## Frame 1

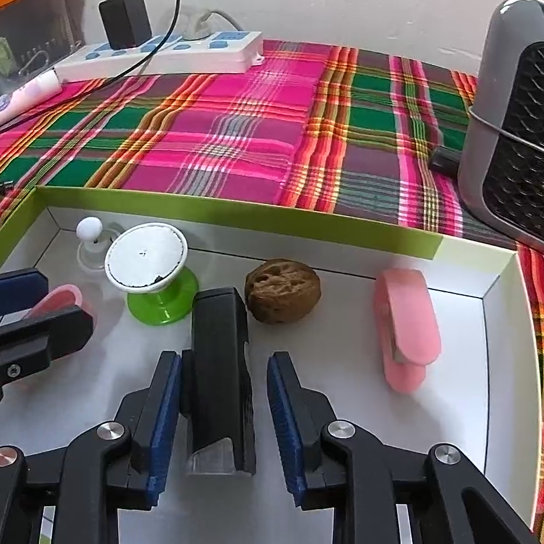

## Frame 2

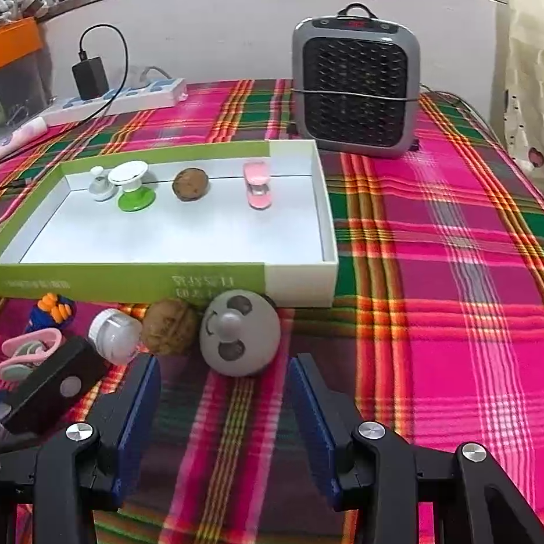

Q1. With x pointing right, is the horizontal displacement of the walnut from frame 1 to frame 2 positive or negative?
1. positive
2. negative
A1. 2.

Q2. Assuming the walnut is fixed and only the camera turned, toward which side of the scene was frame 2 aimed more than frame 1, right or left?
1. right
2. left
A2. 1.

